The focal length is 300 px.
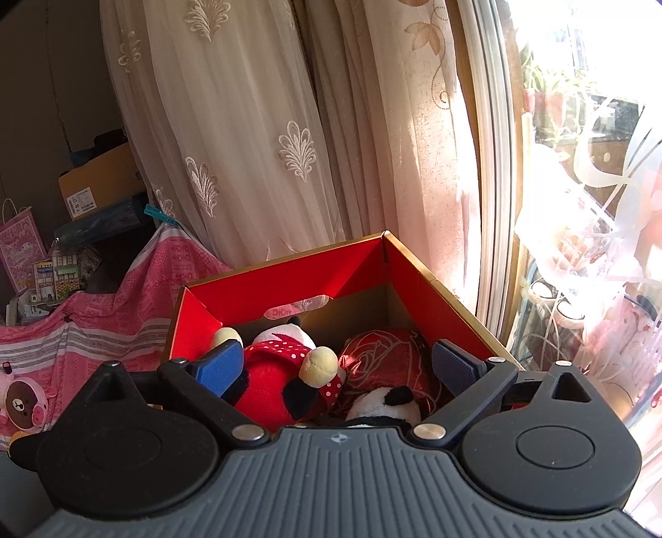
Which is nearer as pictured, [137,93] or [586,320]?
[137,93]

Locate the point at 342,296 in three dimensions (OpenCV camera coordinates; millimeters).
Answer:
(4, 38, 394)

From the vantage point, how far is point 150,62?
334 millimetres

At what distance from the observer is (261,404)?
0.837 feet

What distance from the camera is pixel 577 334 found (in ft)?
1.733

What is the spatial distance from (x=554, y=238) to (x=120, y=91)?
0.899m

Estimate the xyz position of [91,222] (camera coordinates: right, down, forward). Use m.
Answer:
(-0.583, -0.104, 0.549)

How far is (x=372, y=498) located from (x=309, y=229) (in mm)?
519

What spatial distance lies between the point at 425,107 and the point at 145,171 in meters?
0.489

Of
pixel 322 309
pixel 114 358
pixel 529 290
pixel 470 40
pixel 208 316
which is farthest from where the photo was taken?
pixel 529 290

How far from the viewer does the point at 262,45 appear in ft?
1.262

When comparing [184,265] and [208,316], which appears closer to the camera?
[208,316]

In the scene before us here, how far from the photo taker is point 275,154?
47.2cm

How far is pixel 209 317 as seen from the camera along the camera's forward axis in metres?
0.348

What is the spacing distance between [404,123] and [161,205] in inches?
17.44

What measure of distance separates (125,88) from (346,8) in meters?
0.416

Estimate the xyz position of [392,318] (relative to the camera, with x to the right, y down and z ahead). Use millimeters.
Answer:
(69, 68, 396)

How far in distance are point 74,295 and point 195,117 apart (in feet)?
1.797

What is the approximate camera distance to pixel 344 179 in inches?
24.44

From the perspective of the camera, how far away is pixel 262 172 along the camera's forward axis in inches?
18.54

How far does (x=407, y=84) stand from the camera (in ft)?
1.389

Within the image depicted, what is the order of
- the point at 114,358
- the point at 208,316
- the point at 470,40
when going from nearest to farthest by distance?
1. the point at 208,316
2. the point at 470,40
3. the point at 114,358

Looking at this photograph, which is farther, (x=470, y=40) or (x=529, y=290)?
(x=529, y=290)
